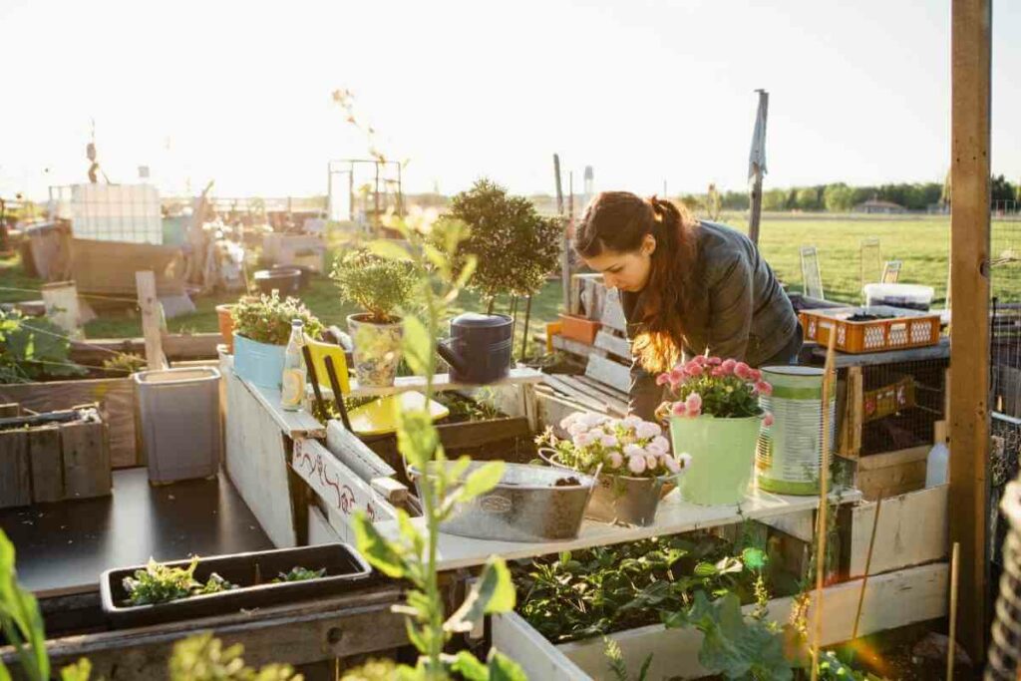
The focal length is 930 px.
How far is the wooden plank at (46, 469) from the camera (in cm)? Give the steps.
Endpoints: (44, 426), (48, 502)
Real size ≈ 29.3 cm
Apparent size = sqrt((48 - 44)^2 + (502 - 426)^2) = 76 px
Depth = focal length * real size / apparent size = 930 * 29.3 / 76 = 358.5 cm
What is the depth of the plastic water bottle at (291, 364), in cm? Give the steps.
Endpoints: (297, 318), (291, 410)
Real size ≈ 30.9 cm
Apparent size = sqrt((297 - 291)^2 + (410 - 318)^2) = 92 px
Depth = focal length * real size / apparent size = 930 * 30.9 / 92 = 312.4 cm
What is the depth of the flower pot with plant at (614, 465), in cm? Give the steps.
Endpoints: (542, 458), (684, 458)
Real size ≈ 32.8 cm
Apparent size = 684 - 542 = 142 px
Depth = focal length * real size / apparent size = 930 * 32.8 / 142 = 214.8 cm
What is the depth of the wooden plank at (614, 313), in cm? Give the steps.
Endpoints: (612, 288), (612, 329)
Real size ≈ 27.7 cm
Apparent size = 329 - 288 = 41 px
Depth = focal length * real size / apparent size = 930 * 27.7 / 41 = 628.3 cm
